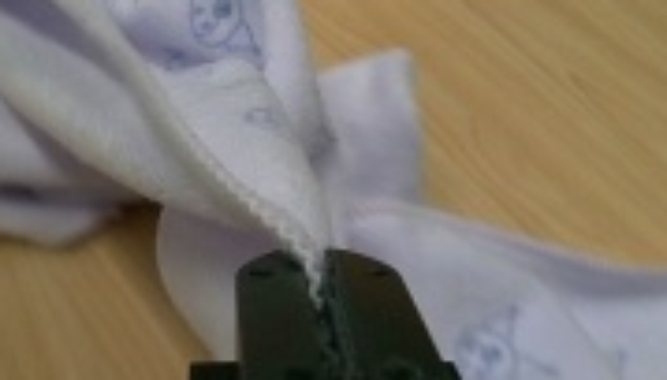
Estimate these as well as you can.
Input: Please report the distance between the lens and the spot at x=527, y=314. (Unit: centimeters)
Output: 24.5 cm.
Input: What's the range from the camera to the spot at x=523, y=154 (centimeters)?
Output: 33.4 cm.
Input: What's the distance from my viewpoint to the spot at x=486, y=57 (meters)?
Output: 0.379 m.
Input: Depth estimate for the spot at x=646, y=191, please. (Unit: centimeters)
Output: 32.8 cm.
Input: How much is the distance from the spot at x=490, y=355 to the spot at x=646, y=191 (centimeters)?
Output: 12.8 cm.
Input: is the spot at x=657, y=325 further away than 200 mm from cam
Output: Yes.
